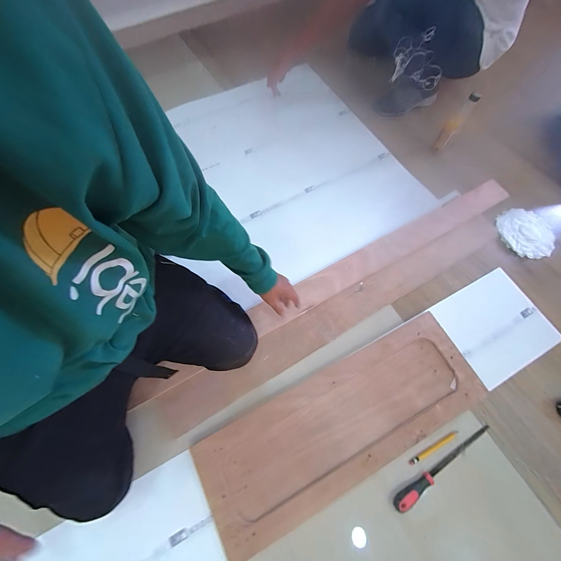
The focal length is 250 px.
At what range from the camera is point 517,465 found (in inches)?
23.65

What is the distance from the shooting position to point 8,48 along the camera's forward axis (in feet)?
0.39

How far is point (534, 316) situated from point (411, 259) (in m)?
0.38

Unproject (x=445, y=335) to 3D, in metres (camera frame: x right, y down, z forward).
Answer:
(0.451, 0.150, 0.690)

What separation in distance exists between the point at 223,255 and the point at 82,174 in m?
0.30

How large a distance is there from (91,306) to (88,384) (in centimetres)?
21.1

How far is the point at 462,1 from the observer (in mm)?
689

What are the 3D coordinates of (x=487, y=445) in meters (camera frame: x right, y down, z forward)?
(0.518, 0.414, 0.631)

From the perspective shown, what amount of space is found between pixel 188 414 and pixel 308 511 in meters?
0.34

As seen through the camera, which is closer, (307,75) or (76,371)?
(76,371)

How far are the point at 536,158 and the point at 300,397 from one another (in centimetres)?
115.3

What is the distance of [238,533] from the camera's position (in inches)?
21.14

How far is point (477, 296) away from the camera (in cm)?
74.2

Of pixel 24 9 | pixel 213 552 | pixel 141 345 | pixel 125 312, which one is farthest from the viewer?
pixel 213 552

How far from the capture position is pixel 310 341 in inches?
27.30

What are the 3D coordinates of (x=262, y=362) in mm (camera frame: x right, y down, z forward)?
(-48, 219, 672)

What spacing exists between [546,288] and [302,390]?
0.79m

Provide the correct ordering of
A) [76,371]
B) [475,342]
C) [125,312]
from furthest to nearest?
[475,342]
[76,371]
[125,312]

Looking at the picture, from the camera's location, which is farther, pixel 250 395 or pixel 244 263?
pixel 250 395

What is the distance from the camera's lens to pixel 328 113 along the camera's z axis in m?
1.01

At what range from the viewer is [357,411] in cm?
61.4

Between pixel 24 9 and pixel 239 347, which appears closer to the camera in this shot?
pixel 24 9

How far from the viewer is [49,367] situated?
10.38 inches
